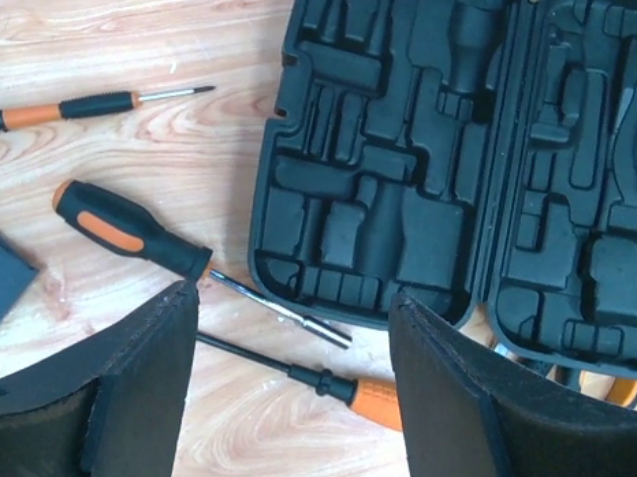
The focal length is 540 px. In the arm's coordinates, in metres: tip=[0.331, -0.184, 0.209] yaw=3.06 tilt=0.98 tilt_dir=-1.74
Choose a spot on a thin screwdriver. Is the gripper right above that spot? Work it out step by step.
Thin screwdriver: pixel (116, 223)
Going straight down, the gripper lands at: (258, 292)
Offset right in the picture ~ -0.082 m
Offset up in the picture ~ 0.036 m
Picture right, in the arm's axes = (cos(yaw), sin(yaw)) = (cos(3.06), sin(3.06)) = (-0.997, 0.082)
Picture up, in the arm's axes = (-sin(yaw), cos(yaw)) = (-0.082, -0.997)
Move = offset right * picture right + offset up * picture up = -0.082 * (-0.997, 0.082) + 0.036 * (-0.082, -0.997) = (0.079, -0.043) m
Target = tip + move = (0.331, -0.184) + (0.079, -0.043) = (0.410, -0.227) m
Length of the move = sqrt(0.079**2 + (-0.043)**2) = 0.090 m
Lined up (within 0.02 m)? 0.090 >= 0.02, so no
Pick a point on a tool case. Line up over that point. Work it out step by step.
Tool case: pixel (479, 144)
Going straight down, the gripper lands at: (258, 292)
Offset right in the picture ~ 0.137 m
Offset up in the picture ~ 0.095 m
Picture right, in the arm's axes = (cos(yaw), sin(yaw)) = (cos(3.06), sin(3.06)) = (-0.997, 0.082)
Picture up, in the arm's axes = (-sin(yaw), cos(yaw)) = (-0.082, -0.997)
Move = offset right * picture right + offset up * picture up = 0.137 * (-0.997, 0.082) + 0.095 * (-0.082, -0.997) = (-0.144, -0.083) m
Target = tip + move = (0.331, -0.184) + (-0.144, -0.083) = (0.187, -0.267) m
Length of the move = sqrt((-0.144)**2 + (-0.083)**2) = 0.166 m
Already lined up (within 0.02 m)? 0.166 >= 0.02, so no
